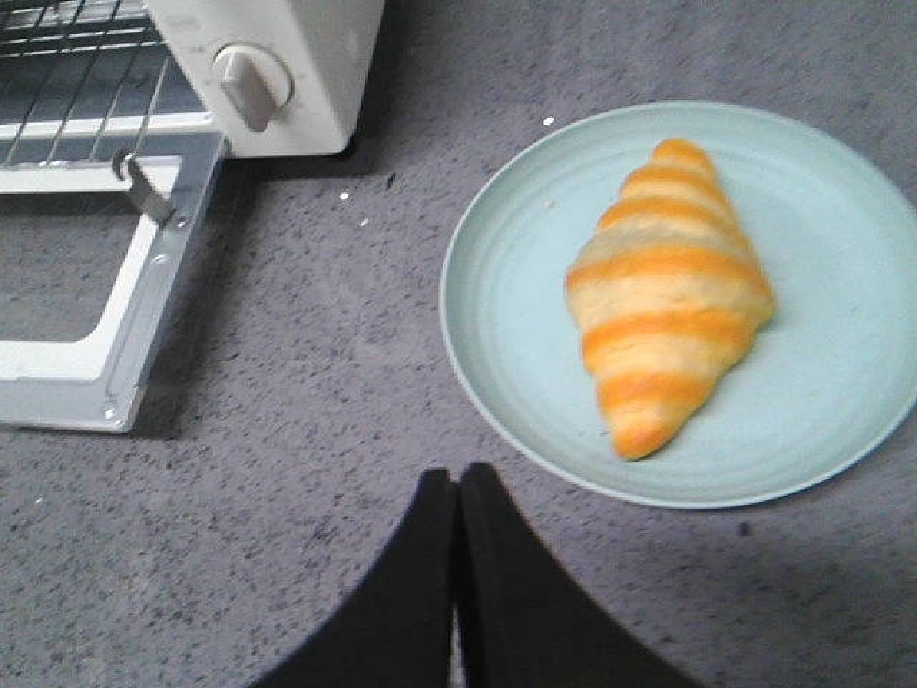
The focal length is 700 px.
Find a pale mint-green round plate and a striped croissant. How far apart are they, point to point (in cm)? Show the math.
Pale mint-green round plate: pixel (826, 380), depth ≈ 28.8 cm
Striped croissant: pixel (669, 297), depth ≈ 27.2 cm
Difference across the image ≈ 7.6 cm
Depth difference = 28.8 - 27.2 = 1.6 cm
Total distance = √(difference across the image² + depth difference²) = √(7.6² + 1.6²) = 7.8 cm
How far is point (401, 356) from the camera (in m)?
0.33
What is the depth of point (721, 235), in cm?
28.1
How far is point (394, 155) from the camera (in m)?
0.40
